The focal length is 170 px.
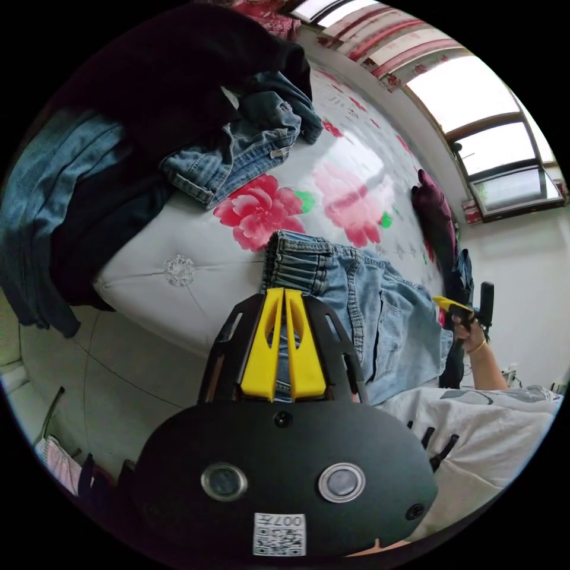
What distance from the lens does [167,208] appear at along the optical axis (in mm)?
141

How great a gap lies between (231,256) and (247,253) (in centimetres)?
2.0

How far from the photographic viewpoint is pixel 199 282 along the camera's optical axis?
0.156m

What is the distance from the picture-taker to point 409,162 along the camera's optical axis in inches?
27.02

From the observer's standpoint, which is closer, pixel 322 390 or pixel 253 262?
pixel 322 390

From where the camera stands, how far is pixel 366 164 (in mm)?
359

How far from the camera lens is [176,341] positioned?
0.158 m

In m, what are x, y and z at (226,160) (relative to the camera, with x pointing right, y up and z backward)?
(-0.068, 0.148, -0.150)

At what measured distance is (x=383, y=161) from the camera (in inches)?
17.31

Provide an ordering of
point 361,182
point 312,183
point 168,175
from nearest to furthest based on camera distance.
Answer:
point 168,175 < point 312,183 < point 361,182

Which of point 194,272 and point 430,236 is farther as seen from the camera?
point 430,236

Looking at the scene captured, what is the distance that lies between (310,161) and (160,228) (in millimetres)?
273

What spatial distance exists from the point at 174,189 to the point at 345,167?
13.73 inches

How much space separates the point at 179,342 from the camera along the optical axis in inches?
6.26

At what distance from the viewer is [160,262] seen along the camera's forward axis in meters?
0.138

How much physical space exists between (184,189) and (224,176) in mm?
45

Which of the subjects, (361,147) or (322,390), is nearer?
(322,390)

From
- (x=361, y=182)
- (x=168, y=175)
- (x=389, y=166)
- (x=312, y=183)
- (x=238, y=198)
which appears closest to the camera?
(x=168, y=175)

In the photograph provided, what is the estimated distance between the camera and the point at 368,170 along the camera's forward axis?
35.7cm

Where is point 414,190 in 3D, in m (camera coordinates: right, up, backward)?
(0.551, 0.429, -0.520)

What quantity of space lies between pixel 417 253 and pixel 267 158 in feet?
1.717

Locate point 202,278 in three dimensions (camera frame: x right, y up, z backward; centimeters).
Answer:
(-8.6, 1.2, -15.7)

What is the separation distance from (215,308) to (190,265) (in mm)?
50
